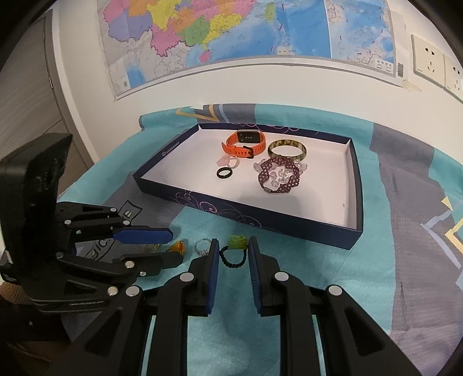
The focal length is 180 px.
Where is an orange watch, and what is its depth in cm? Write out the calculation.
Pixel: (242, 136)
Endpoints: (221, 144), (265, 144)
Apparent size = 265 − 221 = 44 px
Real size ≈ 7.1 cm
Depth = focal length × real size / apparent size = 180 × 7.1 / 44 = 29.0 cm
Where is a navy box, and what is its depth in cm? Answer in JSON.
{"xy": [320, 210], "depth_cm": 17.9}
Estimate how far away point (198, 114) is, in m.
0.42
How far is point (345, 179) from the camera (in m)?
0.21
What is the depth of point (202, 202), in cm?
19.2
